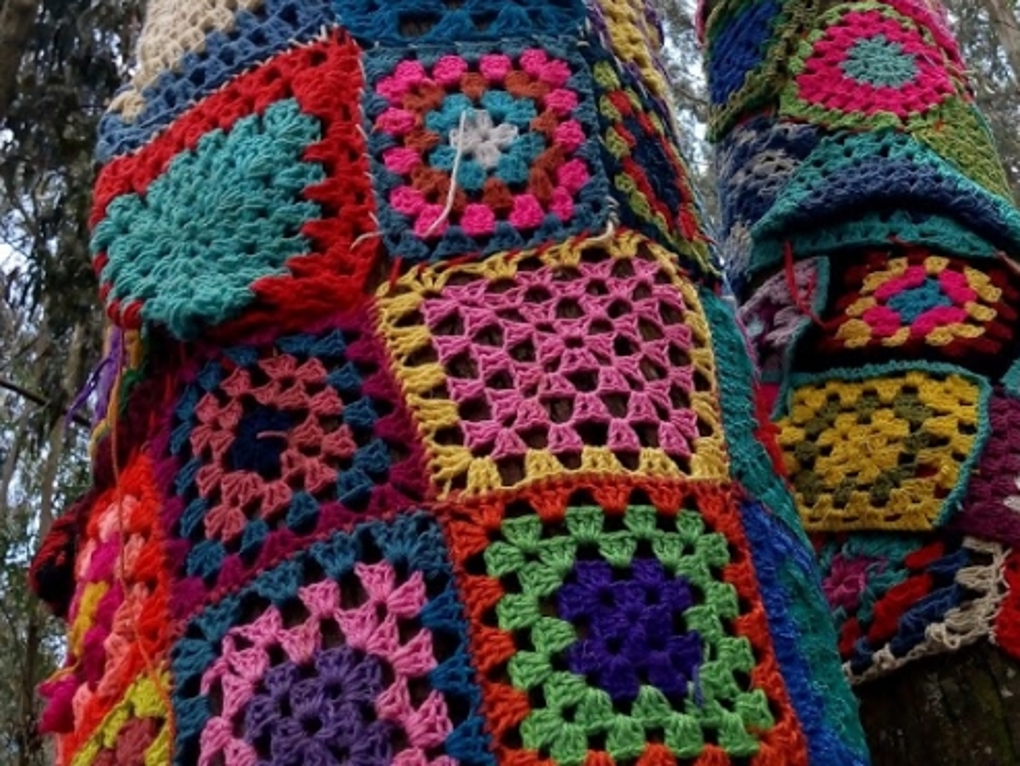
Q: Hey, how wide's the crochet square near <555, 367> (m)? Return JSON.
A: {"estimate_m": 0.19}
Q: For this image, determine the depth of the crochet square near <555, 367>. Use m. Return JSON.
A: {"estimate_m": 1.25}
